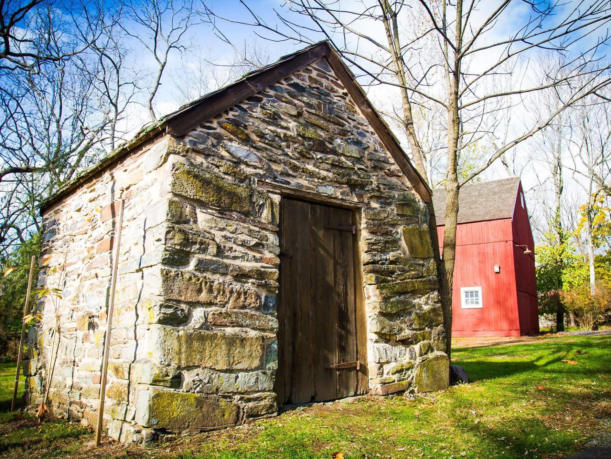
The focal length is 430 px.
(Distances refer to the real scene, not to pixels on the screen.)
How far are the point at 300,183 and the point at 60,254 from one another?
12.9 ft

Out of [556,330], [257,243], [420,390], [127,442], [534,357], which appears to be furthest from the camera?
[556,330]

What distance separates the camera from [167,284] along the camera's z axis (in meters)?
4.03

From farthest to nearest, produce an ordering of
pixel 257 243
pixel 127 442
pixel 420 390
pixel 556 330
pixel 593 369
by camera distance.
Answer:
pixel 556 330
pixel 593 369
pixel 420 390
pixel 257 243
pixel 127 442

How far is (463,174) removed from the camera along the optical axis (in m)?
23.8

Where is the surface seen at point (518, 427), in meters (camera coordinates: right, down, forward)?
(2.13, 1.97, 4.28)

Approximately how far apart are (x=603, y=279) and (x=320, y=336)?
20.7 m

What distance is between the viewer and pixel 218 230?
14.7ft

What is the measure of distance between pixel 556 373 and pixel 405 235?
11.4 feet

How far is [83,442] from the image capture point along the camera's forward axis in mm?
4301

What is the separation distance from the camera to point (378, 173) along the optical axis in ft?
20.8

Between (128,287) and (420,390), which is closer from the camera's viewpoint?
(128,287)

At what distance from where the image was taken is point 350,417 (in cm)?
457

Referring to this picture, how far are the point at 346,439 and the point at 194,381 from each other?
59.0 inches

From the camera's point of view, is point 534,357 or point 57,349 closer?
point 57,349

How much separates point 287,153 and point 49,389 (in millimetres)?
4678

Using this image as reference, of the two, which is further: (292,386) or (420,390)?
(420,390)

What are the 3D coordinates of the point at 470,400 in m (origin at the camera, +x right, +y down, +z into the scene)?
(2.05, 2.12, 5.32)

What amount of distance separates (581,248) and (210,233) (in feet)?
82.5

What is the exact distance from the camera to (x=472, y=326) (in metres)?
17.9

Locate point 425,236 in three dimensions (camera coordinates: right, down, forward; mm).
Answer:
(1824, 106, 6513)

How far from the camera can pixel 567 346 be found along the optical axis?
10.4 metres

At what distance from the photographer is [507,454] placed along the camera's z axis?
3.58 m
